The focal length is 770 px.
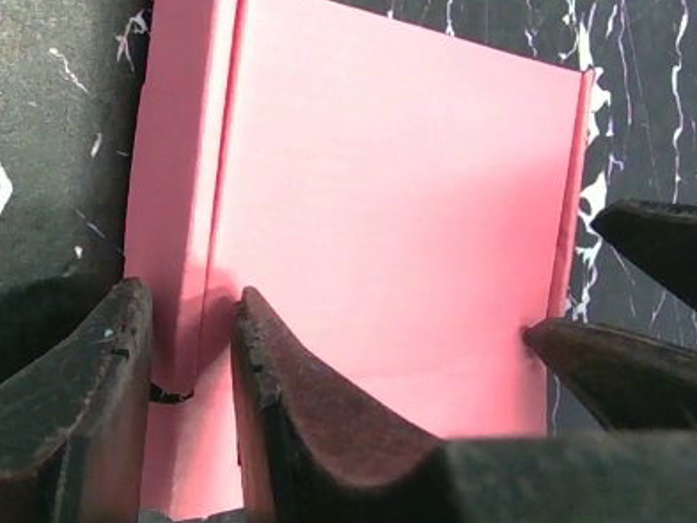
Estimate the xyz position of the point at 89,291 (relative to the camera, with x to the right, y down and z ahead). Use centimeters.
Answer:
(-5.3, 0.6, 15.3)

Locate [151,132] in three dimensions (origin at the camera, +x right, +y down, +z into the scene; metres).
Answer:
(-0.039, -0.026, 0.148)

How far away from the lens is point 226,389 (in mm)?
151

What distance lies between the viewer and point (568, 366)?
0.21 meters

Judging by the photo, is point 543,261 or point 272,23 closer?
point 272,23

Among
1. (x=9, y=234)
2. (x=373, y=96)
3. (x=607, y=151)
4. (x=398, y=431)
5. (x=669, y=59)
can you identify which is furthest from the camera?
(x=669, y=59)

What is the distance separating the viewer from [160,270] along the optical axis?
145 mm

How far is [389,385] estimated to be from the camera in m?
0.19

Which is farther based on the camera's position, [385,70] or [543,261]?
[543,261]

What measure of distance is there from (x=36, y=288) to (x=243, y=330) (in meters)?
0.05

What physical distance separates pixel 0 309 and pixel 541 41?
0.18 meters

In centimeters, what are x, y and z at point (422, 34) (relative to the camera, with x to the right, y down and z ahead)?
(1.6, -5.1, 17.4)

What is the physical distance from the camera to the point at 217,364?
148mm

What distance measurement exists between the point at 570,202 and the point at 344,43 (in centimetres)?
9.4

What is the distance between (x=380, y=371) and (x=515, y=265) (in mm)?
53

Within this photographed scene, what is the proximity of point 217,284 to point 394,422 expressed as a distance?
6.8 centimetres

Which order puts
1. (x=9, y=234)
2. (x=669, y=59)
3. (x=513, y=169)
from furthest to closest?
(x=669, y=59) → (x=513, y=169) → (x=9, y=234)

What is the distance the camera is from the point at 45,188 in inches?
5.62

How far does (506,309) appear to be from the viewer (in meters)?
0.21

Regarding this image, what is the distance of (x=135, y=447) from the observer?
124mm

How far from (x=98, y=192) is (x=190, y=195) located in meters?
0.03

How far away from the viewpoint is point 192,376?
0.14 metres

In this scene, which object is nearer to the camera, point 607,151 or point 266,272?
point 266,272
